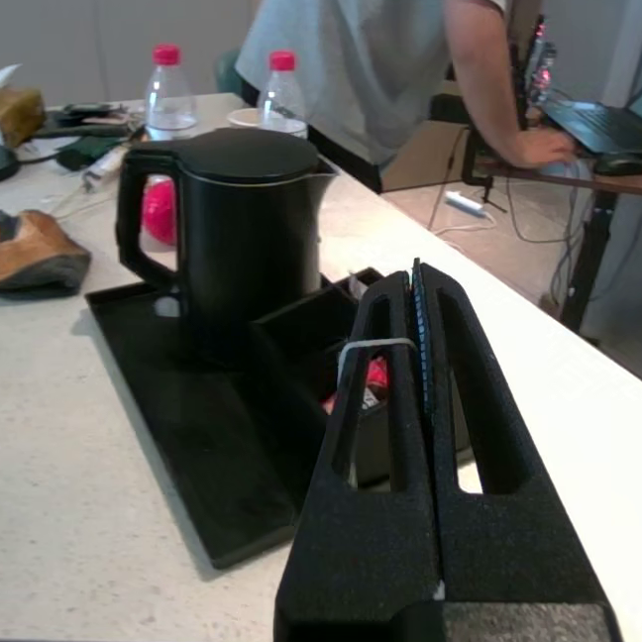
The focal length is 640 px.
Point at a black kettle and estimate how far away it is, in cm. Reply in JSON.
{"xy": [250, 174], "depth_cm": 51.2}
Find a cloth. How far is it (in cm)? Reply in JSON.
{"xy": [351, 8], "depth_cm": 112.1}
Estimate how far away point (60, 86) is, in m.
1.97
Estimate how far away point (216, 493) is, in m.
0.47
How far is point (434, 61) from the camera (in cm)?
121.9
